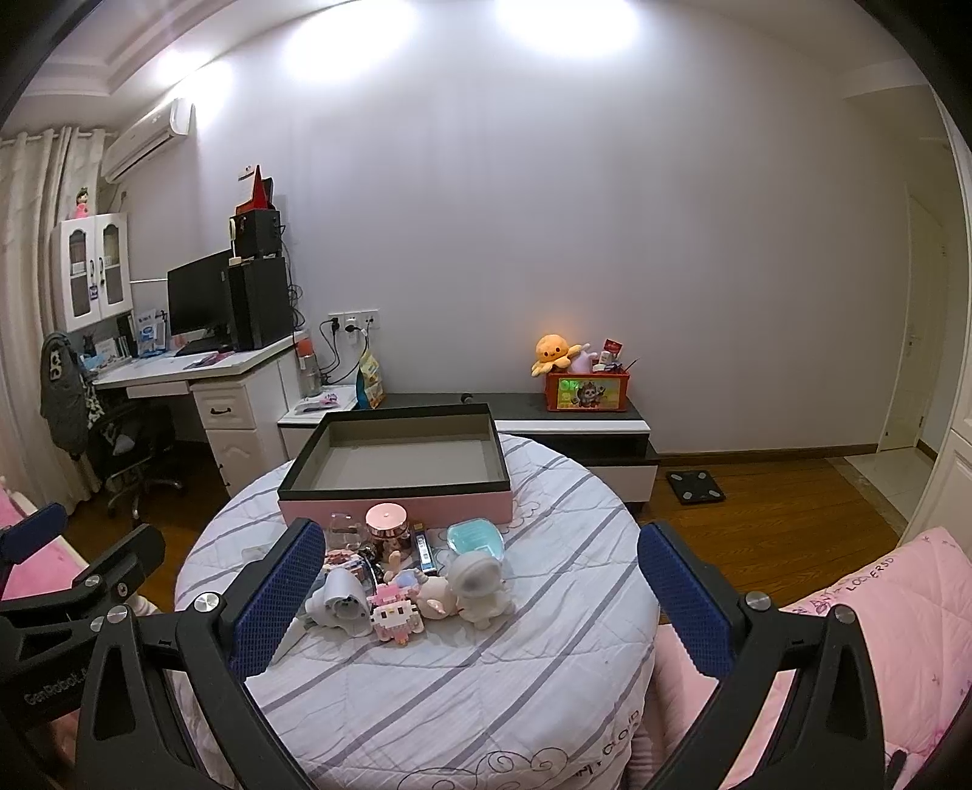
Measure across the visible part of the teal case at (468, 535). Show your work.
Real size ≈ 5.9 cm
Opposite edges: (446, 532), (504, 541)
Size in the image = √((504 − 446)² + (541 − 532)²) = 59 px
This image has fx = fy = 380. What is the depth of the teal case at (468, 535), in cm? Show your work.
Depth = focal length × real size ÷ size in the image = 380 × 5.9 ÷ 59 = 38.0 cm
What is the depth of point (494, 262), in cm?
145.0
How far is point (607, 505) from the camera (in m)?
0.444
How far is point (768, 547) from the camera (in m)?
1.140
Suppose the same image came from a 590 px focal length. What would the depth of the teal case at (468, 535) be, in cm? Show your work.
Depth = focal length × real size ÷ size in the image = 590 × 5.9 ÷ 59 = 59.0 cm
